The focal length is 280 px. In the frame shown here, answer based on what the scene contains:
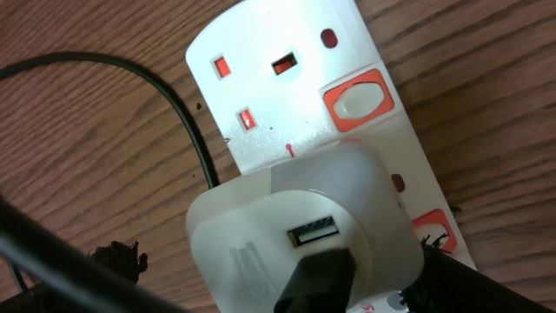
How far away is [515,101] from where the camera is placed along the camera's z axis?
0.337ft

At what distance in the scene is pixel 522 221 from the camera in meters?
0.109

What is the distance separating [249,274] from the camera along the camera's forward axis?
0.081 meters

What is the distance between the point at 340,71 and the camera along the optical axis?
0.314 ft

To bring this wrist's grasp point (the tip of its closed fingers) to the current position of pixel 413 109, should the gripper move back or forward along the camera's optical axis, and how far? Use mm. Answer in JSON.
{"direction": "forward", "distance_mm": 18}

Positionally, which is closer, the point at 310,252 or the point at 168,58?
the point at 310,252

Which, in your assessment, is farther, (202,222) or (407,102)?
(407,102)

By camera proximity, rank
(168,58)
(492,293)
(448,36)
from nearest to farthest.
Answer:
(492,293)
(448,36)
(168,58)

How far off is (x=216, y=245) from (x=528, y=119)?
0.391 ft

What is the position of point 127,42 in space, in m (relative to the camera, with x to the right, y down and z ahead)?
(-0.078, -0.060, 0.147)

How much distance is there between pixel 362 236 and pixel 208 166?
9.6 centimetres

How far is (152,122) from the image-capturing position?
0.152 m

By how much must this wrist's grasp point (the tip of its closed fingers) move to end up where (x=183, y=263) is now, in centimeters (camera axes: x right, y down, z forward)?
(-5.4, 2.8, 7.0)

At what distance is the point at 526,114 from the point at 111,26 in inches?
7.58

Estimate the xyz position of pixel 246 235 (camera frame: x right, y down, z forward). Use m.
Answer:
(-0.008, 0.022, 0.079)

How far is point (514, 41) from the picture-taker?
0.327 ft

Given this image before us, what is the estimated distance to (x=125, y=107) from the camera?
0.156 metres

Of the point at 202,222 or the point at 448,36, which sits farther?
the point at 448,36

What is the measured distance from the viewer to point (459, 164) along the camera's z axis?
11.2 cm

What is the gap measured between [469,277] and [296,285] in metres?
0.045

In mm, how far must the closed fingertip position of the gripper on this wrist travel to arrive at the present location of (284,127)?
46

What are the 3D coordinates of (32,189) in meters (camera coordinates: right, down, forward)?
(-0.167, 0.023, 0.192)

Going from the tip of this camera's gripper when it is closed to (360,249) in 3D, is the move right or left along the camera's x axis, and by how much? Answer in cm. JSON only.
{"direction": "right", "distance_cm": 2.1}

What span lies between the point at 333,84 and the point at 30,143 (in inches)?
7.94

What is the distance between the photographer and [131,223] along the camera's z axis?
17.1 cm

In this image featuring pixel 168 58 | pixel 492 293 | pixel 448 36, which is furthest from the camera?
pixel 168 58

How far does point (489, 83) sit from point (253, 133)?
90mm
